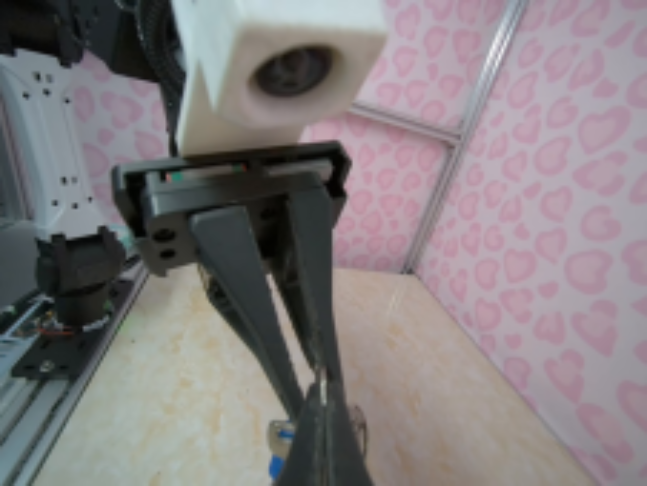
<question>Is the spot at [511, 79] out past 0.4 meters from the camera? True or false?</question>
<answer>True.</answer>
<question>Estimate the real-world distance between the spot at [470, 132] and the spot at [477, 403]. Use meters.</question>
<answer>0.618 meters.</answer>
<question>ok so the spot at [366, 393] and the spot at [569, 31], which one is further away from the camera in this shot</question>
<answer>The spot at [569, 31].</answer>
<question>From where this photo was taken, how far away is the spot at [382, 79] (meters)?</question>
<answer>0.678 meters.</answer>
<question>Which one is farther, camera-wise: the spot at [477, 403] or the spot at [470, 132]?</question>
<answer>The spot at [470, 132].</answer>
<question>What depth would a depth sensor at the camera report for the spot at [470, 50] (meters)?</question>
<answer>0.689 meters.</answer>
